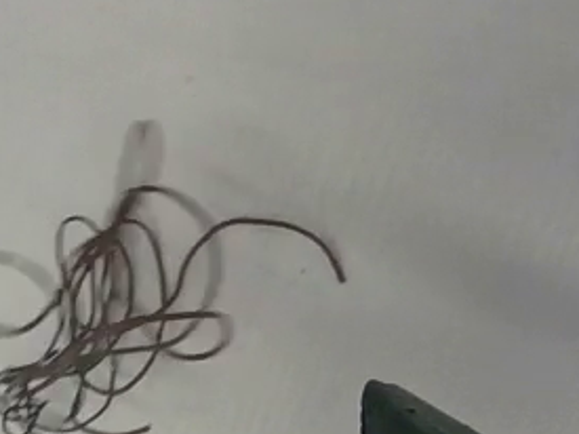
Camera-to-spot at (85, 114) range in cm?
30.9 centimeters.
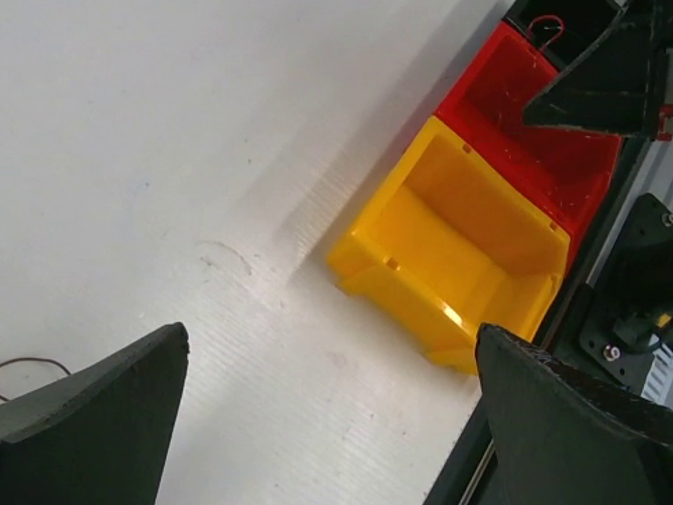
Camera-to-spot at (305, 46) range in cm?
45.9 centimeters.
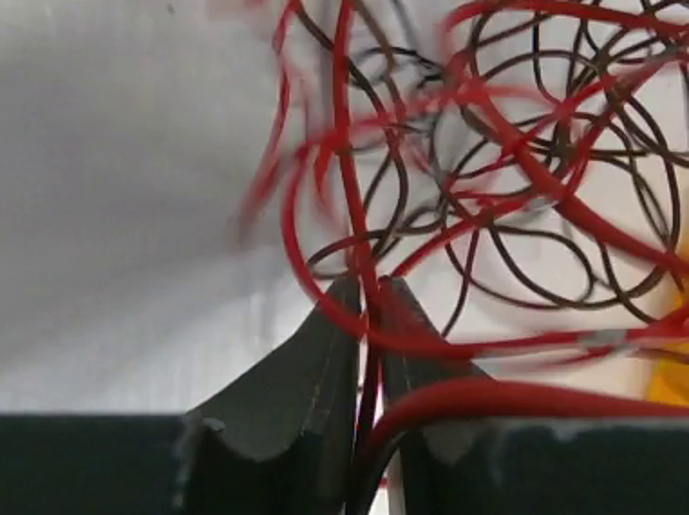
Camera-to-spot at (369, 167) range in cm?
16.3 centimeters.
